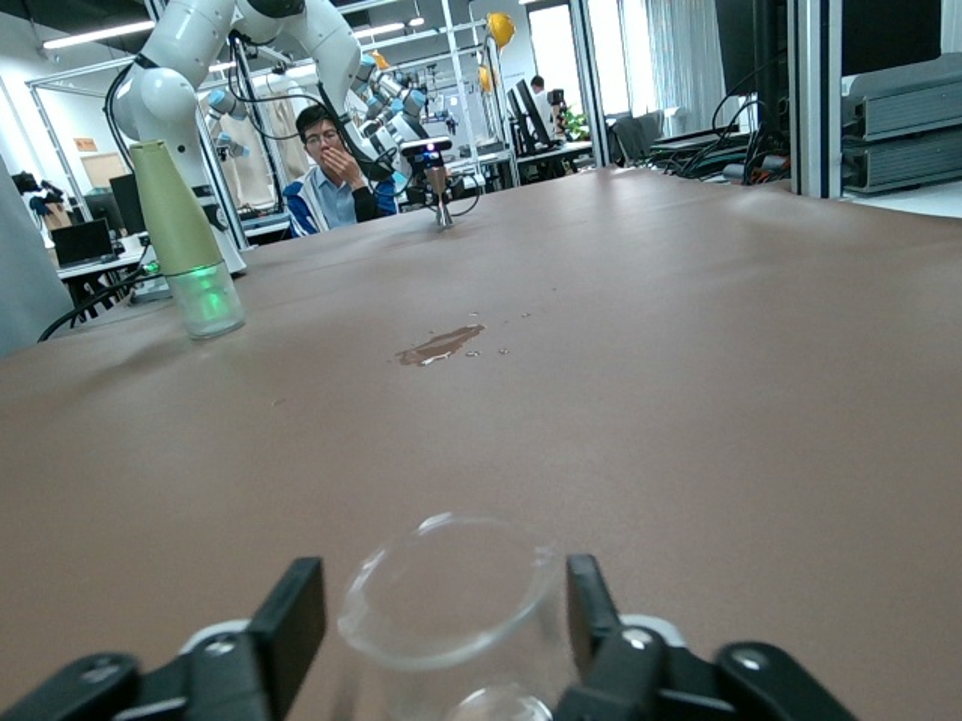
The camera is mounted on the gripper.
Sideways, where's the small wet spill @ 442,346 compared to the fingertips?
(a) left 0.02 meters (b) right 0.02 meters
(a)
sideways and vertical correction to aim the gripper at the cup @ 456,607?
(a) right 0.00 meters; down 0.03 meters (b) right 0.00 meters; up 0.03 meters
(a)
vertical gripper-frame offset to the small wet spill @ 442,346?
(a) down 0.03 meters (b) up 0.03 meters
(b)
